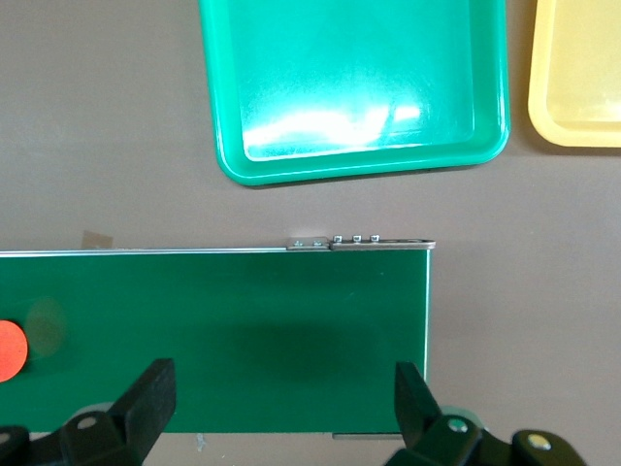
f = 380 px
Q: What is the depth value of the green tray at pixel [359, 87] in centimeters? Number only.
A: 33.8
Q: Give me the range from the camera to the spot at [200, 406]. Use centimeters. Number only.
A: 30.2
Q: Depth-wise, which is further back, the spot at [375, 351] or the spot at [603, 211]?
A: spot at [603, 211]
